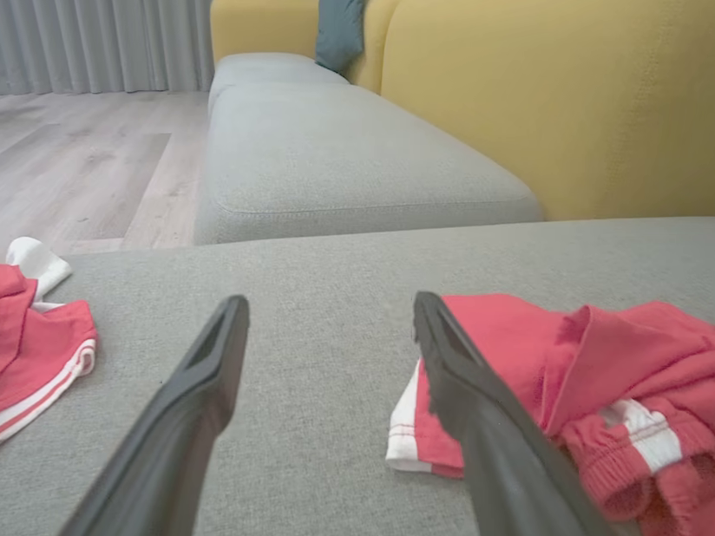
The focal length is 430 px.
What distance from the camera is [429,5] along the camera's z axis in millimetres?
1204

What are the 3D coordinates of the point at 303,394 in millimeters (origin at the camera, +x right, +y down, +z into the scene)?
(-32, 75, 251)

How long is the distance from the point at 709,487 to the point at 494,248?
27.1 centimetres

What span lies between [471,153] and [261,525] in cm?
78.7

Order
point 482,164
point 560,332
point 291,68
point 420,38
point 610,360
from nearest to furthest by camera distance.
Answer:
point 610,360 → point 560,332 → point 482,164 → point 420,38 → point 291,68

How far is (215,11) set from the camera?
2463mm

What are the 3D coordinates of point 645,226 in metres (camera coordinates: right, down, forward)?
(0.342, -0.049, 0.520)

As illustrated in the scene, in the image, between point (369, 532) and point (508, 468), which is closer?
point (508, 468)

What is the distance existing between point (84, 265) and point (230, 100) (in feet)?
3.127

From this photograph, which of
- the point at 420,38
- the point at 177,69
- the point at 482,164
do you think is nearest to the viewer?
the point at 482,164

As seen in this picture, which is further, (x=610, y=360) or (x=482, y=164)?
(x=482, y=164)

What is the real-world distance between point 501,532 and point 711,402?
0.188 m

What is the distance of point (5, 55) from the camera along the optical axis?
289.2 centimetres

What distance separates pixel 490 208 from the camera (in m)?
0.684

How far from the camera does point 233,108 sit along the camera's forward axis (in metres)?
1.075

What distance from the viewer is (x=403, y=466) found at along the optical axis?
0.214m

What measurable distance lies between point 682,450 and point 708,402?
0.025m

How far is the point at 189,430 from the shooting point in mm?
69

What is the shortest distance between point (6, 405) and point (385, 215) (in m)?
0.504

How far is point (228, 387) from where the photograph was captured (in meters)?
0.082

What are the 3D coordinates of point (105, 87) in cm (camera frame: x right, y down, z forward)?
(-198.5, -143.2, 317.9)

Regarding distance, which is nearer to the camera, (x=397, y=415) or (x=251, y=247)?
(x=397, y=415)

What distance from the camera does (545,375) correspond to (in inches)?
8.63
